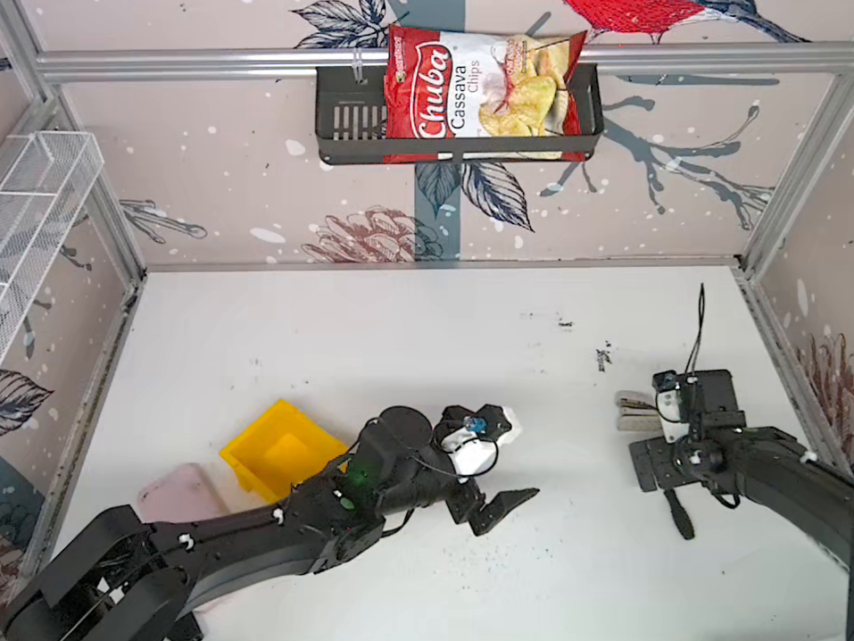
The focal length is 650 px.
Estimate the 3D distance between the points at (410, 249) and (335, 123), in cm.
35.7
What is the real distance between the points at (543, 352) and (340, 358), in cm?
34.5
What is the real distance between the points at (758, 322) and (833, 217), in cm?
21.7
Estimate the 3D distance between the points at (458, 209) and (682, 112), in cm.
40.2
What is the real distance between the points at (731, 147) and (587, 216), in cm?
25.9
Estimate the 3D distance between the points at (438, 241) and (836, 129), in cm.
67.4
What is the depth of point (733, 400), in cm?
74.1
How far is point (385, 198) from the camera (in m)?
1.176
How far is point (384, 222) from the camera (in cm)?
121.6
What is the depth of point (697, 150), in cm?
109.9
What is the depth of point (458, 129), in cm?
89.5
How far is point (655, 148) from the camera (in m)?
1.096
